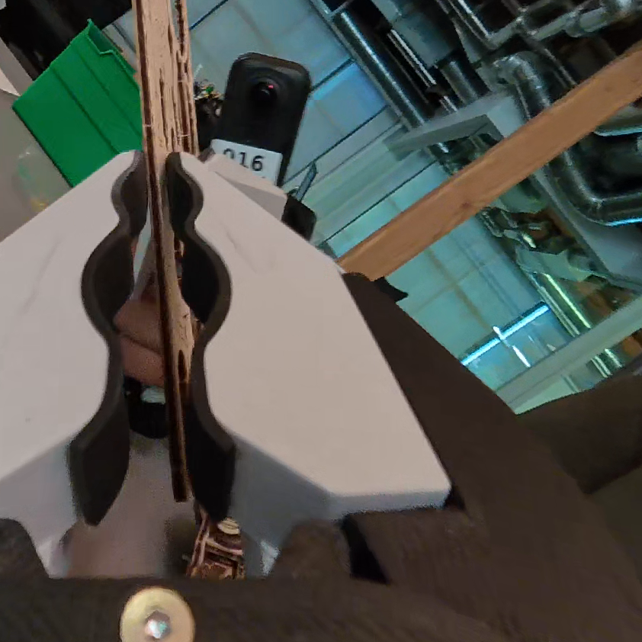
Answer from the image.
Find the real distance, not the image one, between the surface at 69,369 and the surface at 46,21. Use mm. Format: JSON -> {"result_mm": 3354}
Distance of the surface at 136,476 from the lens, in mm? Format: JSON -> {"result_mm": 292}
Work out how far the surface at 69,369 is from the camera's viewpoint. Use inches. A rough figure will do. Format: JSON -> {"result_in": 3}
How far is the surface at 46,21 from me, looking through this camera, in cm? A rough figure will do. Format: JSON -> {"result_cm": 272}
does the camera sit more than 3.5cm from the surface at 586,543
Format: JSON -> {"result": true}
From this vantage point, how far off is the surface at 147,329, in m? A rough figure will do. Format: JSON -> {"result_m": 0.26}
